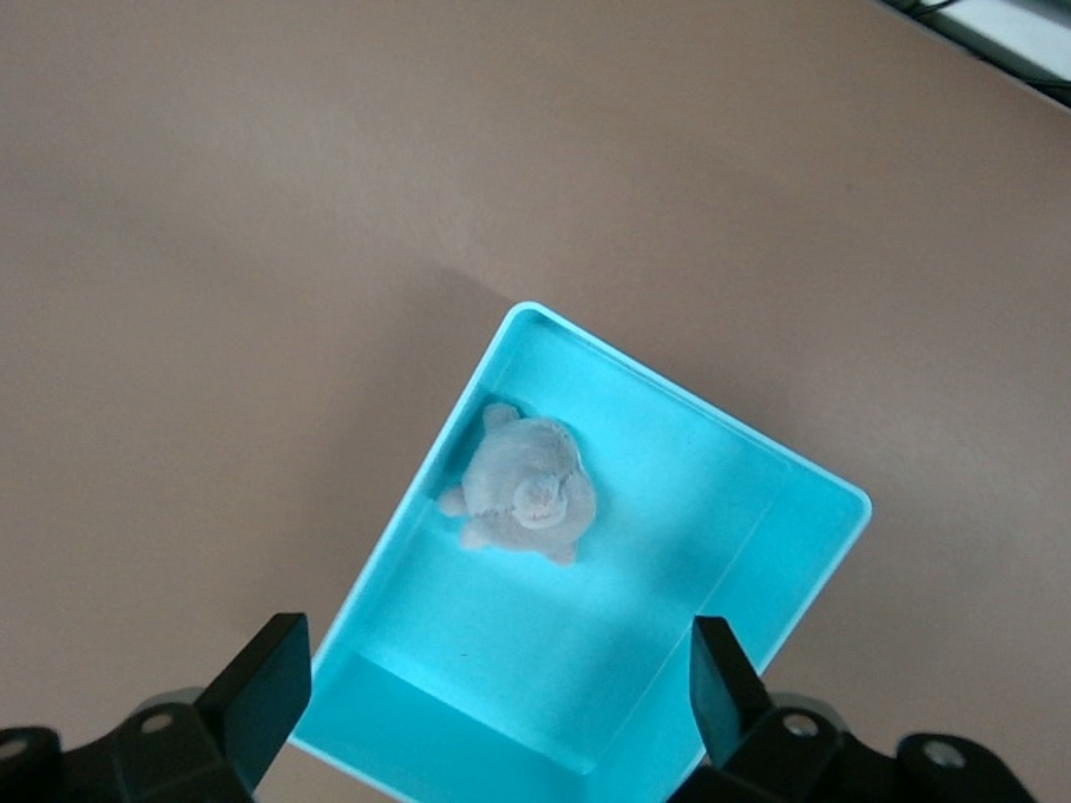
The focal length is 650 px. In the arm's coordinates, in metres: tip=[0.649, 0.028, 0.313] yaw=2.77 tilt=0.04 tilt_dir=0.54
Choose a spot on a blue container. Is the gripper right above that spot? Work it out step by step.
Blue container: pixel (489, 676)
Where the gripper would land: (535, 458)
Offset right in the picture ≈ -0.044 m
Offset up in the picture ≈ -0.190 m
Picture right, in the arm's axes = (cos(yaw), sin(yaw)) = (cos(2.77), sin(2.77)) = (-0.932, 0.363)
Picture up, in the arm's axes = (-sin(yaw), cos(yaw)) = (-0.363, -0.932)
Move = offset right · picture right + offset up · picture up = -0.044 · (-0.932, 0.363) + (-0.190) · (-0.363, -0.932) = (0.110, 0.161) m
New position = tip + move = (0.649, 0.028) + (0.110, 0.161) = (0.759, 0.189) m
Distance to move = √(0.110² + 0.161²) = 0.195 m
Lined up (within 0.02 m)? 0.195 ≥ 0.02, so no
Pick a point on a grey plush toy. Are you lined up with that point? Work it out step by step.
Grey plush toy: pixel (526, 497)
Where the gripper would land: (535, 458)
Offset right in the picture ≈ -0.006 m
Offset up in the picture ≈ -0.021 m
Picture right, in the arm's axes = (cos(yaw), sin(yaw)) = (cos(2.77), sin(2.77)) = (-0.932, 0.363)
Picture up, in the arm's axes = (-sin(yaw), cos(yaw)) = (-0.363, -0.932)
Move = offset right · picture right + offset up · picture up = -0.006 · (-0.932, 0.363) + (-0.021) · (-0.363, -0.932) = (0.013, 0.017) m
New position = tip + move = (0.649, 0.028) + (0.013, 0.017) = (0.662, 0.045) m
Distance to move = √(0.013² + 0.017²) = 0.021 m
Lined up (within 0.02 m)? 0.021 ≥ 0.02, so no
